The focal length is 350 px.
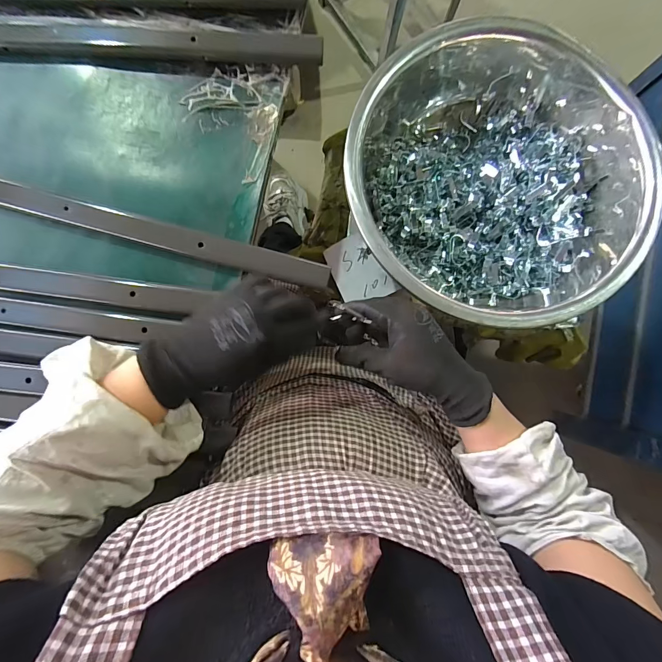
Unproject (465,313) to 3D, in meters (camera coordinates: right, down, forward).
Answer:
(0.156, -0.020, 0.404)

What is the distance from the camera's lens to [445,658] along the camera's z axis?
0.162 m

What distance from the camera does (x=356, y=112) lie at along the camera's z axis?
16.71 inches

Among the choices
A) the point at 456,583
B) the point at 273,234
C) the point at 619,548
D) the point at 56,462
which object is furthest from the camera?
the point at 273,234

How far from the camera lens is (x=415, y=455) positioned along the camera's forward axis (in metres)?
0.344

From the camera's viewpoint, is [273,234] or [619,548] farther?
[273,234]

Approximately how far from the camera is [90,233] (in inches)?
15.37

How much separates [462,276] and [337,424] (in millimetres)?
287

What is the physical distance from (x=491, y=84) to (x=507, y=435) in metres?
0.495

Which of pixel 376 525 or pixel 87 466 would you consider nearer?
pixel 376 525

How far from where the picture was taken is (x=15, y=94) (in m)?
0.395

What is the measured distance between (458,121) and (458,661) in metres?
0.610

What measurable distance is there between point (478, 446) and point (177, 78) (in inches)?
20.15

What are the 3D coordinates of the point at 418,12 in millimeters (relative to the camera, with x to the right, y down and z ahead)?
(289, -1040, 1150)

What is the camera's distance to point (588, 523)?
0.982 feet

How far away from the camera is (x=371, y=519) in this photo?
0.203 m

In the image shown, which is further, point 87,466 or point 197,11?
point 197,11

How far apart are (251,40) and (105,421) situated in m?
0.427

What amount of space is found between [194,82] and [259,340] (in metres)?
0.324

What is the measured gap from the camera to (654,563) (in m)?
1.178

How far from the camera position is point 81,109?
398mm

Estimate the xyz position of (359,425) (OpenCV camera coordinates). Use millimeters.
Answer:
(29, 94, 347)

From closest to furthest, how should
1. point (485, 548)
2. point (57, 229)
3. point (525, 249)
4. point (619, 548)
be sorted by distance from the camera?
point (485, 548) → point (619, 548) → point (57, 229) → point (525, 249)
